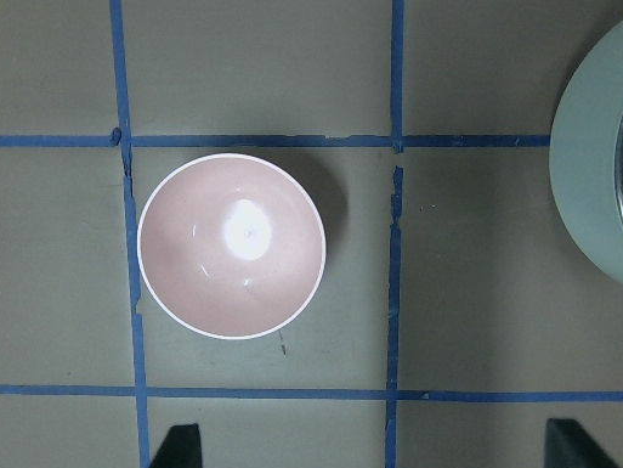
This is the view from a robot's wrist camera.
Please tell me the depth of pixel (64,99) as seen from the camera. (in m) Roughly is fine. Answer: 0.50
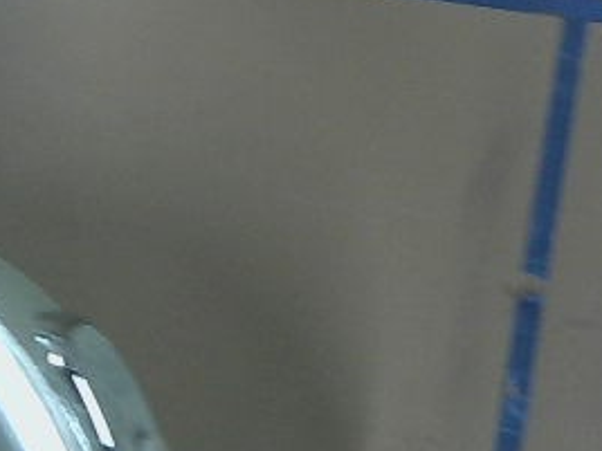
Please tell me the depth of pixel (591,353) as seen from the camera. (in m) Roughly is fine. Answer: 0.39
